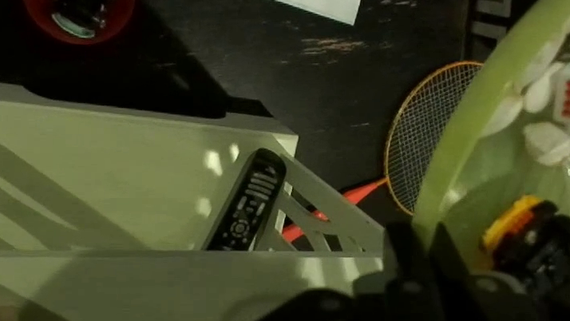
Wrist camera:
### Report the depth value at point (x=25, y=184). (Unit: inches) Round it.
about 27 in

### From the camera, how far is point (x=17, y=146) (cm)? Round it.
about 68 cm

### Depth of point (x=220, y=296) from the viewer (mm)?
about 469 mm

